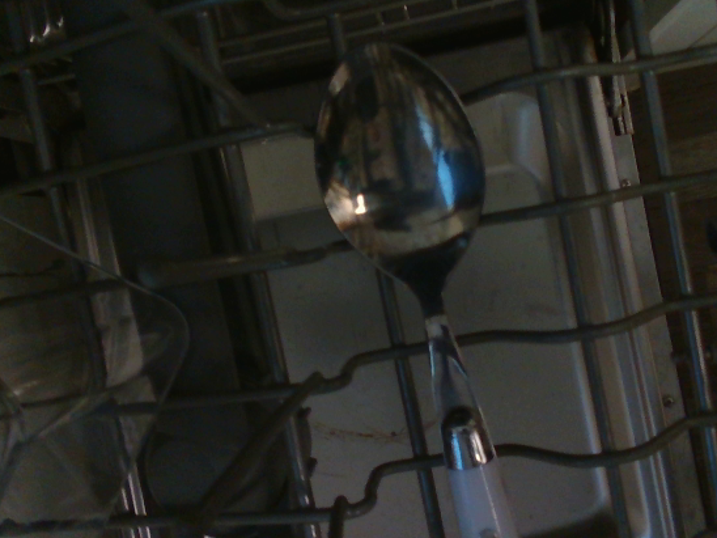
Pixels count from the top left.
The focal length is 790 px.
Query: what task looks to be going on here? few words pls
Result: loading or unloading a dishwasher
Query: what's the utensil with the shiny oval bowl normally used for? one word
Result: eating
Query: What's the distance from my viewpoint to the surface at (x=224, y=343)?
Result: 0.215m
Query: depth of the white handle at (x=483, y=512)
Result: 0.211m
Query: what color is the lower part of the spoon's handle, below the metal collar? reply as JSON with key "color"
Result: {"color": "white"}
